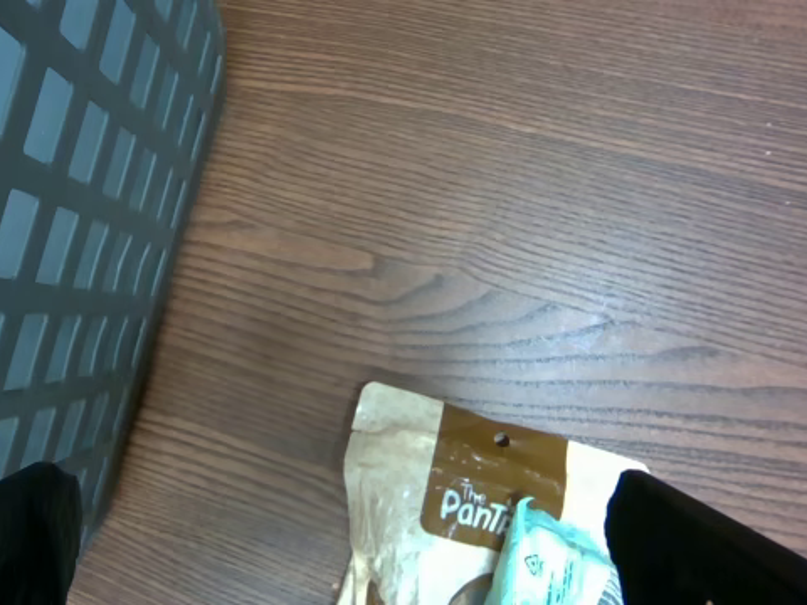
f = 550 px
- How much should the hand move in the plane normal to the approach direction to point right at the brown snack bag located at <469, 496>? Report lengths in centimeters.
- right 6.5 cm; down 12.8 cm
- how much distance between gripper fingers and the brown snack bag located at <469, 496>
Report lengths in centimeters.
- 19.1 cm
